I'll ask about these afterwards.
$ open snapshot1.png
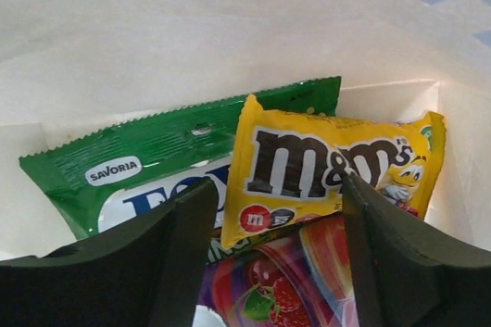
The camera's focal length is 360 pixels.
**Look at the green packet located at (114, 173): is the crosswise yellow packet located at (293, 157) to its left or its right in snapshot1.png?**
right

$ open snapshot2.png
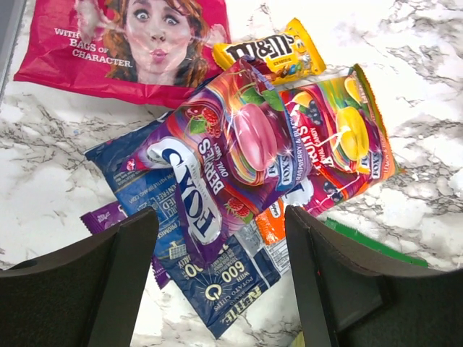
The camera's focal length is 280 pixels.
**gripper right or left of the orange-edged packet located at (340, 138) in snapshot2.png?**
left

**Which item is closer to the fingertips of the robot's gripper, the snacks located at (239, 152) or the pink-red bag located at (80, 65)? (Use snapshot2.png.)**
the snacks

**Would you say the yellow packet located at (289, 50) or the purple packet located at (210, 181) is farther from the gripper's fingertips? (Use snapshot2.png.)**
the yellow packet

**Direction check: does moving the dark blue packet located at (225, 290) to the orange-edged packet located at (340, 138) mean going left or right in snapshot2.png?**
right

